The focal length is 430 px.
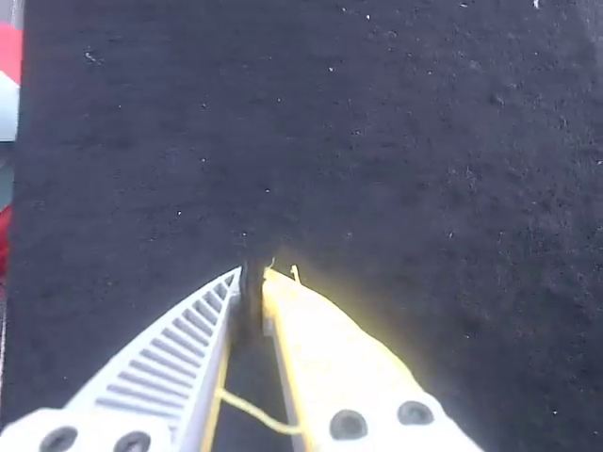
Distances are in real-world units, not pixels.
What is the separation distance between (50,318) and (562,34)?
310 millimetres

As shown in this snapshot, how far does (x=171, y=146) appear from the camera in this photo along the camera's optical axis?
0.662 feet

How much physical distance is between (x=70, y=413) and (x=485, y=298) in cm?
18.0

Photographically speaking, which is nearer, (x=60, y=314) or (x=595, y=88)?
(x=60, y=314)

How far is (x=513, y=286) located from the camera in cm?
20.4

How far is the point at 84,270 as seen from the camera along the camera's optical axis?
180 mm

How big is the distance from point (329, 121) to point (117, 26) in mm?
119

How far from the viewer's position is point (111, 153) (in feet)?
0.649

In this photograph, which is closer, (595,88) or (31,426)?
(31,426)

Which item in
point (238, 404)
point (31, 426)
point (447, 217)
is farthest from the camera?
point (447, 217)

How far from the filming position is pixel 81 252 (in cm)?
18.2

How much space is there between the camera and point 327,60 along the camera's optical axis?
0.226m

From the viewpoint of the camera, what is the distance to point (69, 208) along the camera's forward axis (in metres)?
0.188

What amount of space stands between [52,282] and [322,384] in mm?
139

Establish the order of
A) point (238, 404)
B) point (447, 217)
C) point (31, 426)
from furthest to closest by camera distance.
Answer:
point (447, 217) → point (238, 404) → point (31, 426)

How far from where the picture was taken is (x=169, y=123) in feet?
0.674

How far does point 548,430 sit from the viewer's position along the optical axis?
187 millimetres

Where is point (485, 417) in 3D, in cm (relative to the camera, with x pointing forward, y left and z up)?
(18.5, -8.4, -8.5)

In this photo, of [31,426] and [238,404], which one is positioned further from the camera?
[238,404]

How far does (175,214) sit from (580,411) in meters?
0.201

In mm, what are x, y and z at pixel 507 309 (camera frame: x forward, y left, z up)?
(200, -100, -41)

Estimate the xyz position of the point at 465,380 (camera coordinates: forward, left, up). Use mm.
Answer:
(188, -76, -70)

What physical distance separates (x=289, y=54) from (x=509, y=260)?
0.151m
